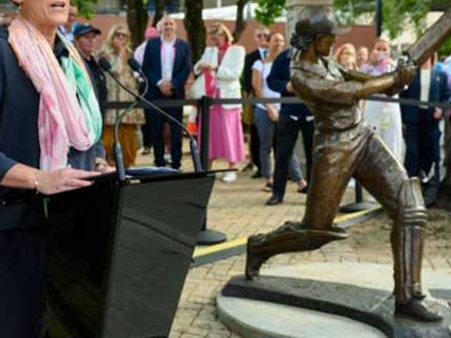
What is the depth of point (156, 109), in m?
2.50
